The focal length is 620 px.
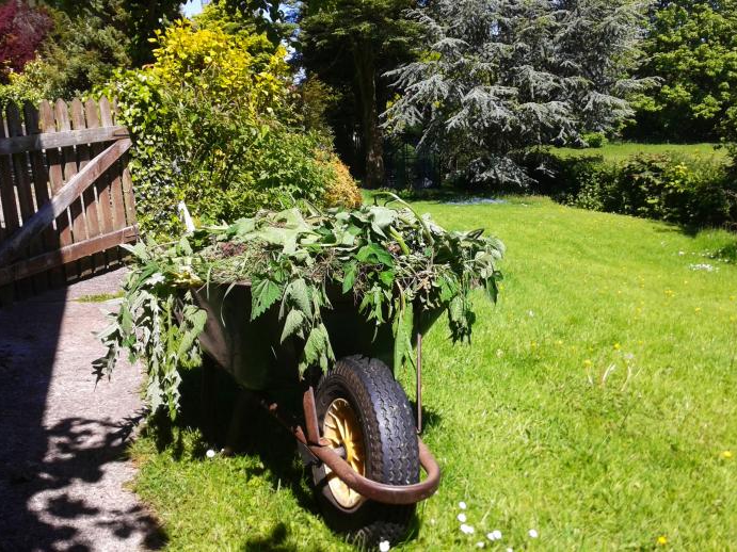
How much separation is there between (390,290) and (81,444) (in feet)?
6.62

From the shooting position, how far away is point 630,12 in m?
16.6

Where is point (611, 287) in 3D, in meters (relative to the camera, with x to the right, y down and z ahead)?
(2.63, 0.12, 6.65)

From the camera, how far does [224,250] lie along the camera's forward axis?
2.59 metres

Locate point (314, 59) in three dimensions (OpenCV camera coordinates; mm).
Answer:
(-1836, -7326, 20783)

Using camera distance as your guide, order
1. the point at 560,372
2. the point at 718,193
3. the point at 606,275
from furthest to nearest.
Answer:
1. the point at 718,193
2. the point at 606,275
3. the point at 560,372

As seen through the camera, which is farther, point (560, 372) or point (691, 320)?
point (691, 320)

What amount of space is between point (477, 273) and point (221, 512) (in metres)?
1.46

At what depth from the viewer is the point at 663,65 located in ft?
134

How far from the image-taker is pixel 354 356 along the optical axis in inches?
92.8

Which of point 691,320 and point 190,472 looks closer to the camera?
point 190,472

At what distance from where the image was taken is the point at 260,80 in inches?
276

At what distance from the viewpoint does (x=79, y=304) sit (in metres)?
5.54

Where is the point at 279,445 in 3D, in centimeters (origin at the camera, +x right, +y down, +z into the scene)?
(-46, 88, 317)

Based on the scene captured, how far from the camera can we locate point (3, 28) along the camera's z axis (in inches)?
876

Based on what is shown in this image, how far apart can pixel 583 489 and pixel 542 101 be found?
15.7 m

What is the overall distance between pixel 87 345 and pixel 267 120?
3271mm

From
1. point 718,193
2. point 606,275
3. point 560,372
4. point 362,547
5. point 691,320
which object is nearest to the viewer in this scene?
point 362,547

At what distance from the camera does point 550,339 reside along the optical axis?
15.3ft

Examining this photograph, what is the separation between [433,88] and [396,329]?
49.2ft

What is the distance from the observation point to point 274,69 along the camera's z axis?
8.18 metres

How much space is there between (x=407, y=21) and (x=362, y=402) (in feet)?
57.4

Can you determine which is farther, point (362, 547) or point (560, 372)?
point (560, 372)
